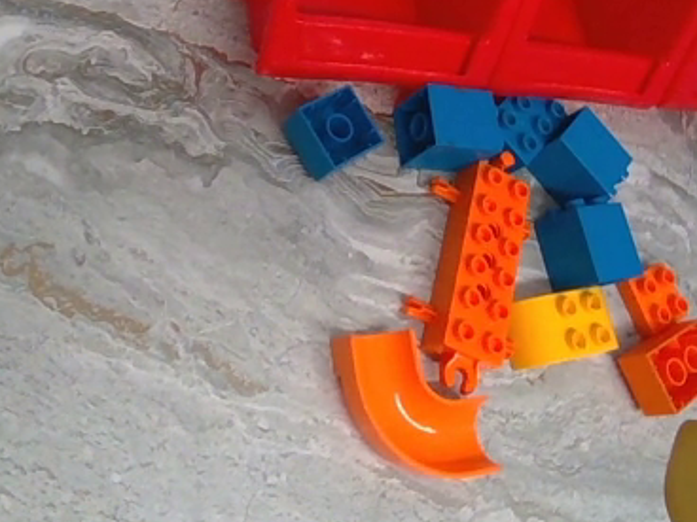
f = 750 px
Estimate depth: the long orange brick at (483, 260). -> 351mm.
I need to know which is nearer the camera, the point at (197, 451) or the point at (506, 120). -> The point at (197, 451).
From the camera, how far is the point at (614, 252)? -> 378mm.
